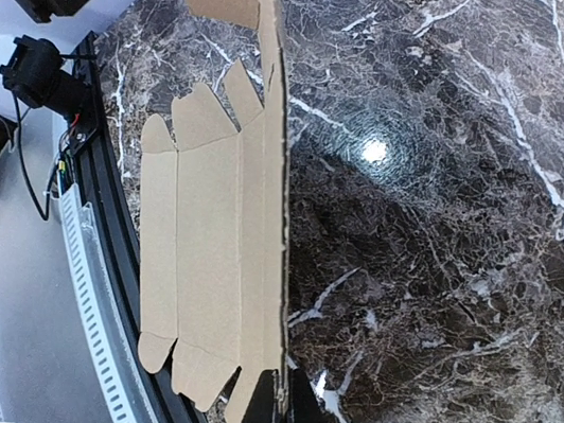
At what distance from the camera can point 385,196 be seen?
264 millimetres

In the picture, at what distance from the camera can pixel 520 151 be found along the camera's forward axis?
0.736 ft

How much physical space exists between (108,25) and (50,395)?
628mm

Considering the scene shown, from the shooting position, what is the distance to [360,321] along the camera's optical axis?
0.248 metres

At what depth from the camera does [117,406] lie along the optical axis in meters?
0.322

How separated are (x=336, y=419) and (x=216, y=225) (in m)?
0.180

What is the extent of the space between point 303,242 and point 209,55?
259 millimetres

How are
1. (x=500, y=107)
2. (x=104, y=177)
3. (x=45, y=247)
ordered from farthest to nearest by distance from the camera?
(x=45, y=247)
(x=104, y=177)
(x=500, y=107)

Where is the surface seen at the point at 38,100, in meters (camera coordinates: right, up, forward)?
(-0.348, 0.156, 0.422)

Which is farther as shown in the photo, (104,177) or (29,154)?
(29,154)

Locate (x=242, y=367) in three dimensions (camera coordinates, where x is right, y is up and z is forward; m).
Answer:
(-0.031, -0.122, 0.265)

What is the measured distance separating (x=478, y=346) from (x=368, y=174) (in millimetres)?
151

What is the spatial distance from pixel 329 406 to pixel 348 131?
0.708ft

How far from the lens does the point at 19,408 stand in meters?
0.409

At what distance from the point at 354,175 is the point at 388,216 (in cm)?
4.3

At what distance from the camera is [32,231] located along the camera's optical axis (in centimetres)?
48.6

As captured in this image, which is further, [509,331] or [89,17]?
[89,17]

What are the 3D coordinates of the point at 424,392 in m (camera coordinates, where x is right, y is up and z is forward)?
(0.097, -0.124, 0.214)

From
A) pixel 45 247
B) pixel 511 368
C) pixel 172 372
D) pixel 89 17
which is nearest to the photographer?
pixel 511 368

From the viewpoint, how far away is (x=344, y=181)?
0.282 meters

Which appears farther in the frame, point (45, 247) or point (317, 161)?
point (45, 247)

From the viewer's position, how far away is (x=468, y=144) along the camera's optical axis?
0.244 metres

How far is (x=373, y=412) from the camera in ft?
0.736
